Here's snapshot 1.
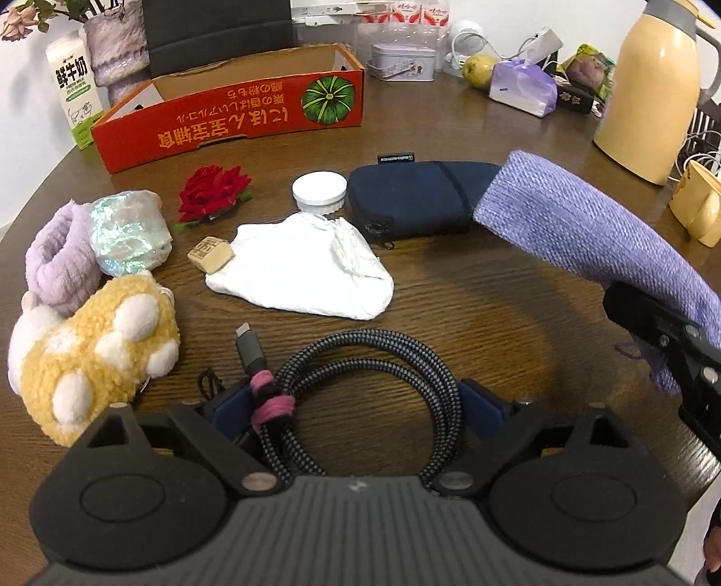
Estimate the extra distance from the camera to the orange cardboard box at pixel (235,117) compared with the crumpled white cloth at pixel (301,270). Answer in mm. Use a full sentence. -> From the camera, the orange cardboard box at pixel (235,117) is more distant than the crumpled white cloth at pixel (301,270) by 117 millimeters.
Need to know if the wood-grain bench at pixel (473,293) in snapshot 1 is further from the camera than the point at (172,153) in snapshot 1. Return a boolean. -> False
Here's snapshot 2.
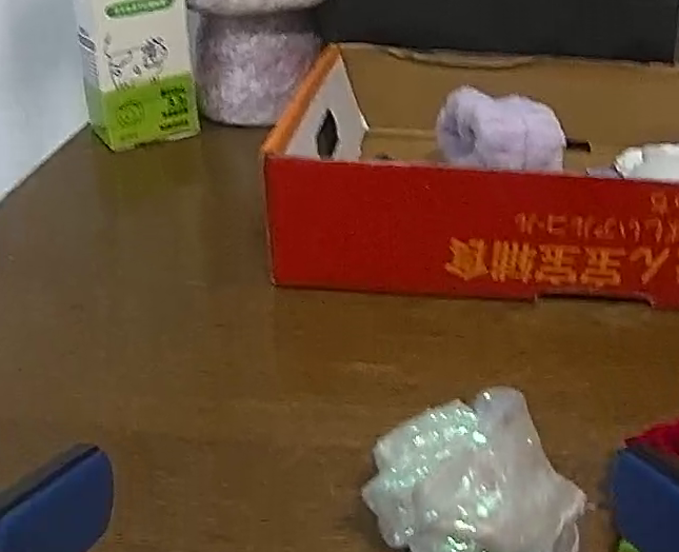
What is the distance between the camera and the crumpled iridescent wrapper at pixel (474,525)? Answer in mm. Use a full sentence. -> The z-distance from the camera to the crumpled iridescent wrapper at pixel (474,525) is 219 millimeters.
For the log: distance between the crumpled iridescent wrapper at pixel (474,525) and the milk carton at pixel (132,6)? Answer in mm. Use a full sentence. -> The crumpled iridescent wrapper at pixel (474,525) and the milk carton at pixel (132,6) sit about 451 millimeters from each other.
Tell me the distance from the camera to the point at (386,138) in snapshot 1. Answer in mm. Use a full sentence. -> The point at (386,138) in snapshot 1 sits 335 millimeters from the camera.
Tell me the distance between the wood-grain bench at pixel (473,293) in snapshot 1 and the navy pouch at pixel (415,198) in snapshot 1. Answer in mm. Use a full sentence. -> The 3D distance between the wood-grain bench at pixel (473,293) in snapshot 1 and the navy pouch at pixel (415,198) in snapshot 1 comes to 73 millimeters.
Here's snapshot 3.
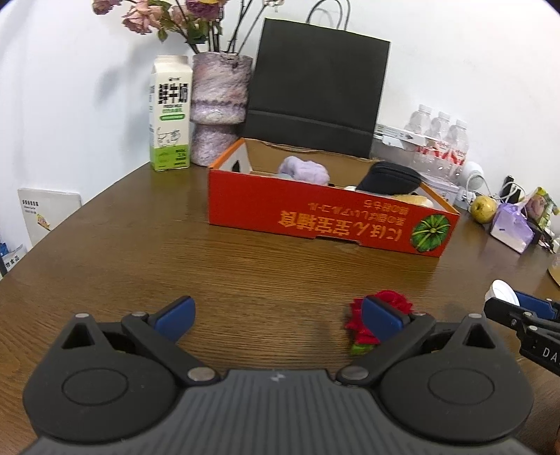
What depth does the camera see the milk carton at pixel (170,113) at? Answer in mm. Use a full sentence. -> Judging by eye, the milk carton at pixel (170,113) is 427 millimeters from the camera.
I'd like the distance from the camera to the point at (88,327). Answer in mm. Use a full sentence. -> Measured from the camera, the point at (88,327) is 70 millimeters away.
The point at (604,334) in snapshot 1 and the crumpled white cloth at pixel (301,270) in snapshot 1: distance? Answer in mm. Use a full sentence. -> The 3D distance between the point at (604,334) in snapshot 1 and the crumpled white cloth at pixel (301,270) in snapshot 1 comes to 201 millimeters.
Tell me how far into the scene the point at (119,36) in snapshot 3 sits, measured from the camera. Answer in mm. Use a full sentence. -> Looking through the camera, the point at (119,36) in snapshot 3 is about 449 millimeters away.
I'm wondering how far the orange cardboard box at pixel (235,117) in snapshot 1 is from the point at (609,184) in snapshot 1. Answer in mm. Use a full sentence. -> The orange cardboard box at pixel (235,117) in snapshot 1 lies at a distance from the point at (609,184) in snapshot 1 of about 450 millimeters.
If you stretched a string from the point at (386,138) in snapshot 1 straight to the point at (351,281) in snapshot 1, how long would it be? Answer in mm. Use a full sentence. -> The Euclidean distance from the point at (386,138) in snapshot 1 to the point at (351,281) in snapshot 1 measures 222 millimeters.
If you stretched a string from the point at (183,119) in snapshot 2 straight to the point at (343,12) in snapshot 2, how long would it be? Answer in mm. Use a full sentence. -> As the crow flies, the point at (183,119) in snapshot 2 to the point at (343,12) in snapshot 2 is 148 millimeters.
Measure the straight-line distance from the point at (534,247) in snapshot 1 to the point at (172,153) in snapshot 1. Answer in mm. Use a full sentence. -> The distance of the point at (534,247) in snapshot 1 from the point at (172,153) in snapshot 1 is about 383 millimeters.
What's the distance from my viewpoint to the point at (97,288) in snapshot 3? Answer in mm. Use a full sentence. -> From the lens, the point at (97,288) in snapshot 3 is about 191 millimeters away.
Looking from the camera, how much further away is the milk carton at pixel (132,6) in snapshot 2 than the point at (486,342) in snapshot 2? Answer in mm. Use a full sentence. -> Relative to the point at (486,342) in snapshot 2, the milk carton at pixel (132,6) in snapshot 2 is further back by 177 millimeters.
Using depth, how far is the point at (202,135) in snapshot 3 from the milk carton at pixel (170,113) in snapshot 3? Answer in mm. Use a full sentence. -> The distance of the point at (202,135) in snapshot 3 from the milk carton at pixel (170,113) in snapshot 3 is about 87 millimeters.
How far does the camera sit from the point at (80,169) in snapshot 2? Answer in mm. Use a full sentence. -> The image puts the point at (80,169) in snapshot 2 at a depth of 547 millimeters.
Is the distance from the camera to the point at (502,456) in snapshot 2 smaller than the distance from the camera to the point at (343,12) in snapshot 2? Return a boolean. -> True
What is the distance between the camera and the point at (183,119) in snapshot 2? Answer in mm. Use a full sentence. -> Judging by eye, the point at (183,119) in snapshot 2 is 592 millimeters from the camera.
